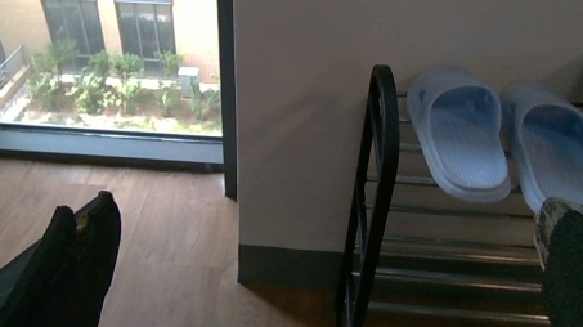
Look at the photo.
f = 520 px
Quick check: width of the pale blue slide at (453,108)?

87 mm

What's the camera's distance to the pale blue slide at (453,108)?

581 mm

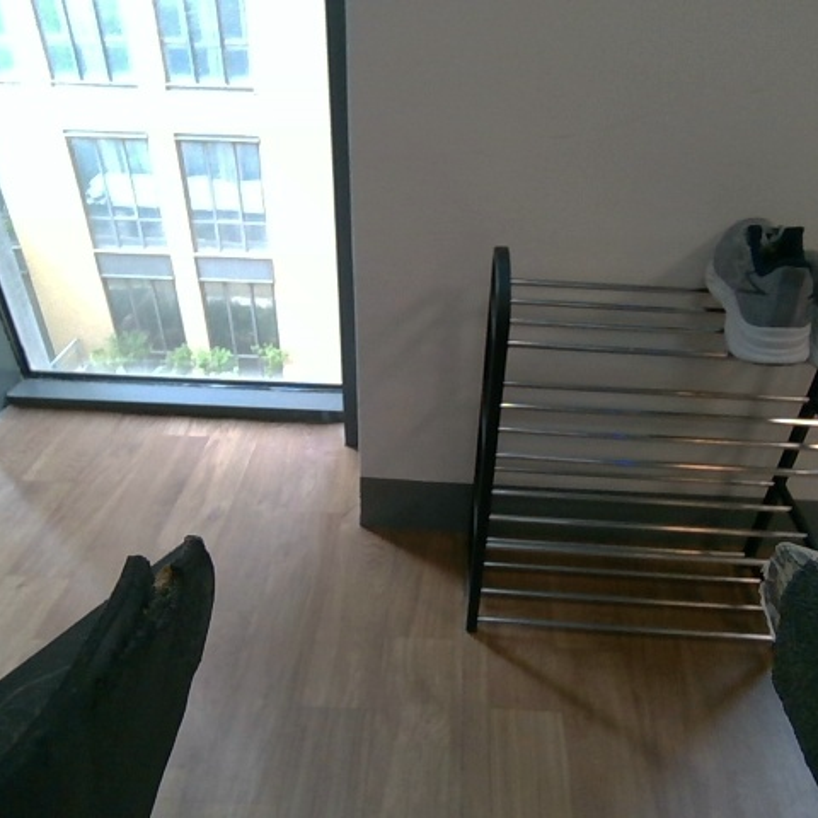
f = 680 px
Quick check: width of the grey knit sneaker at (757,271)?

114 mm

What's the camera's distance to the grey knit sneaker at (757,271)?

710 mm

